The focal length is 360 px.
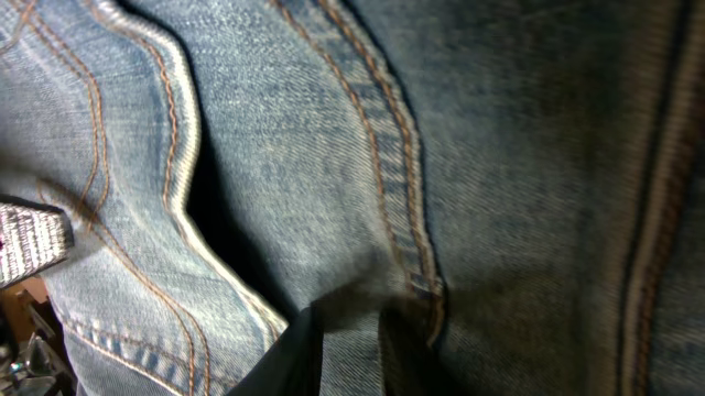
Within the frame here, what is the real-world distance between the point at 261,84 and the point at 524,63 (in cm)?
5.5

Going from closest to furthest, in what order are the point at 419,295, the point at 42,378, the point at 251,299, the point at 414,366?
the point at 414,366 → the point at 419,295 → the point at 251,299 → the point at 42,378

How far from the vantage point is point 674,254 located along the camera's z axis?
0.061 m

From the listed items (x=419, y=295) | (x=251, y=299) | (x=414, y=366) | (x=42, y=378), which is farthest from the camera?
(x=42, y=378)

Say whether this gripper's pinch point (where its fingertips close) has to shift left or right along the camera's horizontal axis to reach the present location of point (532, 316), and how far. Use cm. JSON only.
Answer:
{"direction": "right", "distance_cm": 3.9}

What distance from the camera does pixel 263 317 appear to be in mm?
106

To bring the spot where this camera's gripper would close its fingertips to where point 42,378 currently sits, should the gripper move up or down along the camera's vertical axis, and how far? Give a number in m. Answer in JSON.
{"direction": "down", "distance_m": 0.134}

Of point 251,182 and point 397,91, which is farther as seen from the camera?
point 251,182

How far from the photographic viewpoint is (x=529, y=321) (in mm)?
75

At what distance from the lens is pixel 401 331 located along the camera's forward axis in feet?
0.251

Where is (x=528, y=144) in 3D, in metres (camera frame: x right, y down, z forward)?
(0.033, -0.010, 0.066)

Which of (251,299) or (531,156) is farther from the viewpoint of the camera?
(251,299)

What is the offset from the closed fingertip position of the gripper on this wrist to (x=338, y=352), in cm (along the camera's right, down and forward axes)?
(-0.3, 0.8, 0.2)

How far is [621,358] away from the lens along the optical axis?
0.231 ft

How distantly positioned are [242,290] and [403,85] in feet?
0.247

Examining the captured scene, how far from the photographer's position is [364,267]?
86 millimetres

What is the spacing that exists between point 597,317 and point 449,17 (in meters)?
0.064

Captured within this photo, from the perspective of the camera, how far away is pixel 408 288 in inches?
3.28

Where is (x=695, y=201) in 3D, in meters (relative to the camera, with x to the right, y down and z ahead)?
(0.056, 0.001, 0.057)

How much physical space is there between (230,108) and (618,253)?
0.289 feet

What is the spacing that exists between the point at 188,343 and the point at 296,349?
0.079 meters

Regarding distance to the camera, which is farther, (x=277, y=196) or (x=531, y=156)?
(x=277, y=196)

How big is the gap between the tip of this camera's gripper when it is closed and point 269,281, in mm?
25

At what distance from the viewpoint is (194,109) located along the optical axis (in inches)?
3.59

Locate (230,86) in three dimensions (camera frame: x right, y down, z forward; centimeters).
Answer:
(-2.8, -2.6, 8.5)

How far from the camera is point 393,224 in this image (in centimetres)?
7.9

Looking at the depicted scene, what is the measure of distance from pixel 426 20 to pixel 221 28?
47 mm
